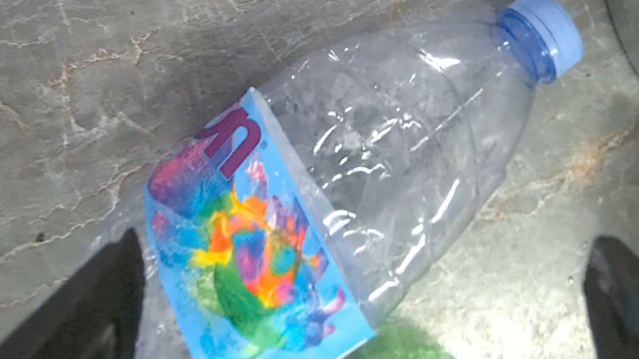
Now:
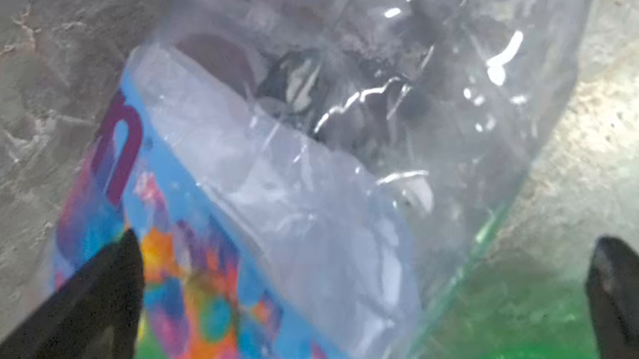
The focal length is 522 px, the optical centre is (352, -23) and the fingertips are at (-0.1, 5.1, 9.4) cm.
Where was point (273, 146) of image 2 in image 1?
[344, 167]
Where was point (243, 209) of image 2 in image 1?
[319, 198]
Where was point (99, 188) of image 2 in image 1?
[213, 164]
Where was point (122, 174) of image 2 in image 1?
[238, 159]
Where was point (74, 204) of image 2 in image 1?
[181, 172]
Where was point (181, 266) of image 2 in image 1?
[269, 224]
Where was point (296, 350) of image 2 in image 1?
[329, 290]
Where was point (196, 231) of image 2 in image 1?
[283, 204]
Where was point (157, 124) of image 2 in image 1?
[273, 134]
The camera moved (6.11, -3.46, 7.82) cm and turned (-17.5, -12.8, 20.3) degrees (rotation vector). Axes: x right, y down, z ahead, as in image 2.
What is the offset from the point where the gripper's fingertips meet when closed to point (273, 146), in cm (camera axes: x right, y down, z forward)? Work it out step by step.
In image 1: (344, 167)
Lens distortion: small
Corrected for the turn = (344, 167) rotated by (17.5, 12.8, -20.3) degrees = (495, -23)
Shift in x = 495 - 273 = 222 px
Pixels from centre = 495 - 352 = 143 px
Depth = (focal length · move right - pixels from centre · move ahead) / shift = (522 · 6.11 - 143 · 7.82) / 222 = (3189.42 - 1118.26) / 222 = 2071.16 / 222 = 9.3 cm
Right of the camera ≈ -1.4 cm
Down from the camera ≈ 2.8 cm
Offset = (right, down, depth) - fingertips = (-1.4, 2.8, 9.3) - (-0.1, 5.1, 9.4) = (-1.3, -2.3, -0.1) cm
Between the fingers? no
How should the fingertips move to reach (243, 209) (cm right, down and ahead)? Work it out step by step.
In image 1: (319, 198)
Lens distortion: small
Corrected for the turn = (319, 198) rotated by (17.5, 12.8, -20.3) degrees = (481, 10)
Shift in x = 481 - 243 = 238 px
Pixels from centre = 481 - 352 = 129 px
Depth = (focal length · move right - pixels from centre · move ahead) / shift = (522 · 6.11 - 129 · 7.82) / 238 = (3189.42 - 1008.78) / 238 = 2180.64 / 238 = 9.2 cm
Right of the camera ≈ -1.9 cm
Down from the camera ≈ 3.8 cm
Offset = (right, down, depth) - fingertips = (-1.9, 3.8, 9.2) - (-0.1, 5.1, 9.4) = (-1.8, -1.3, -0.2) cm
Between the fingers? maybe
